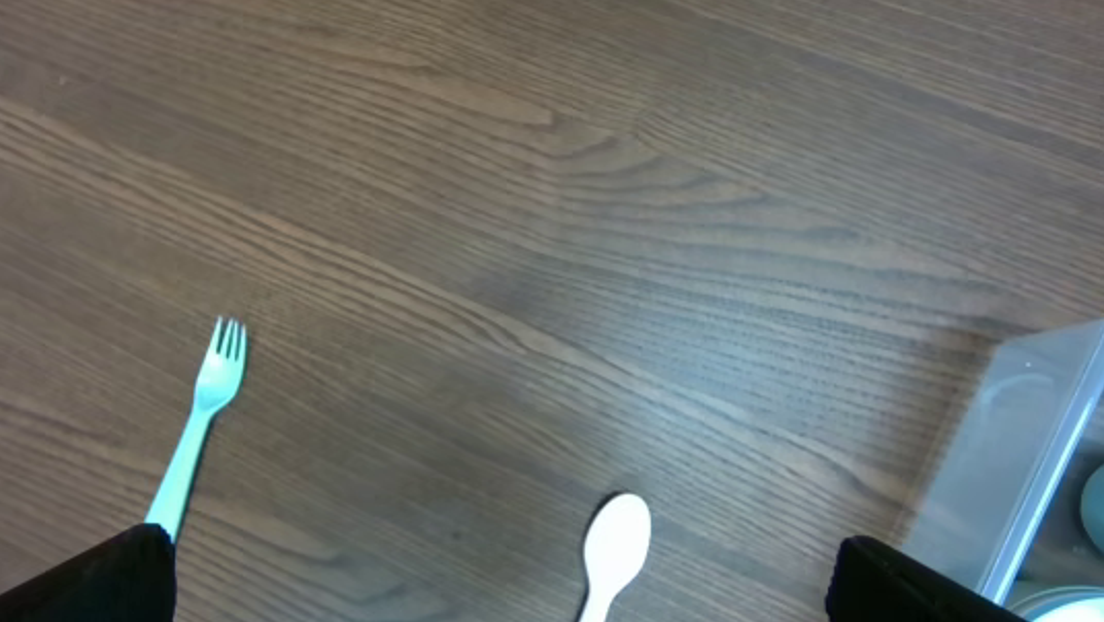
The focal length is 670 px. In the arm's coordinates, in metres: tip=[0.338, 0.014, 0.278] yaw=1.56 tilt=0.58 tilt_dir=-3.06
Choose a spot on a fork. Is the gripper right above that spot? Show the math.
Fork: pixel (225, 359)
Spot straight below the gripper: (538, 443)
Offset right in the picture ≈ -0.183 m
Offset up in the picture ≈ 0.046 m
Picture right, in the arm's axes = (cos(yaw), sin(yaw)) = (cos(1.56), sin(1.56)) = (0.011, 1.000)
Picture up, in the arm's axes = (-sin(yaw), cos(yaw)) = (-1.000, 0.011)
Move = offset right × picture right + offset up × picture up = -0.183 × (0.011, 1.000) + 0.046 × (-1.000, 0.011) = (-0.048, -0.182) m
New position = tip + move = (0.338, 0.014) + (-0.048, -0.182) = (0.290, -0.168) m
Distance to move = √((-0.048)² + (-0.182)²) = 0.188 m
Lined up (within 0.02 m)? 0.188 ≥ 0.02, so no
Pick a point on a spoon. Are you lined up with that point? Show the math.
Spoon: pixel (618, 536)
Spot straight below the gripper: (538, 443)
Offset right in the picture ≈ 0.044 m
Offset up in the picture ≈ -0.050 m
Picture right, in the arm's axes = (cos(yaw), sin(yaw)) = (cos(1.56), sin(1.56)) = (0.011, 1.000)
Picture up, in the arm's axes = (-sin(yaw), cos(yaw)) = (-1.000, 0.011)
Move = offset right × picture right + offset up × picture up = 0.044 × (0.011, 1.000) + (-0.050) × (-1.000, 0.011) = (0.050, 0.043) m
New position = tip + move = (0.338, 0.014) + (0.050, 0.043) = (0.388, 0.057) m
Distance to move = √(0.050² + 0.043²) = 0.066 m
Lined up (within 0.02 m)? 0.066 ≥ 0.02, so no
